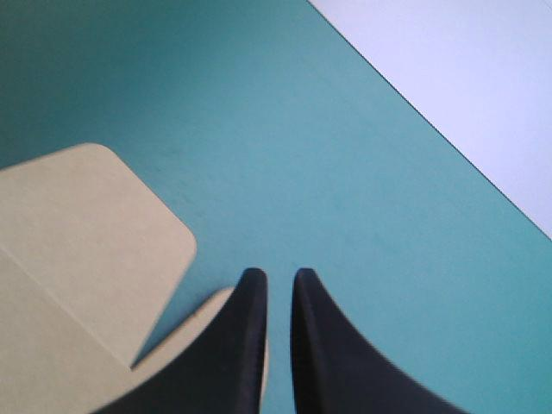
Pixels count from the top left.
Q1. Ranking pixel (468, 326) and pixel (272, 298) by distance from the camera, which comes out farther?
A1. The more distant is pixel (468, 326).

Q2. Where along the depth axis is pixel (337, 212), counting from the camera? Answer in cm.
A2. That's 39.2 centimetres.

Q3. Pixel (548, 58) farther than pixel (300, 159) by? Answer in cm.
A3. 13.3 centimetres.

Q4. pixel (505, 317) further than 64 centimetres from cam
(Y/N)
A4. N

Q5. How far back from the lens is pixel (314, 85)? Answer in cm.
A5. Approximately 41.4 centimetres.

